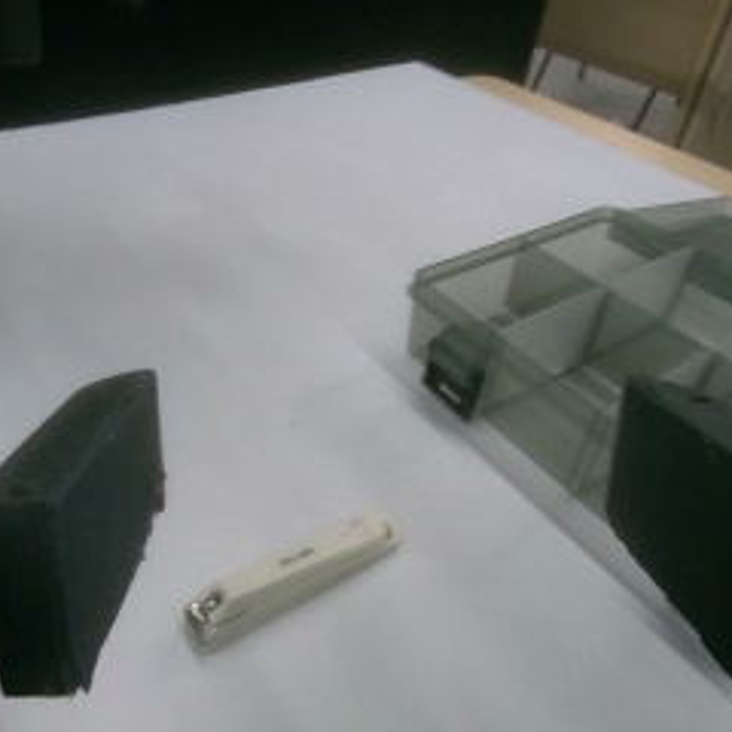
the clipper grip opening = 1.6 centimeters
length (the clipper) = 6.9 centimeters
the clipper depth = 19.9 centimeters
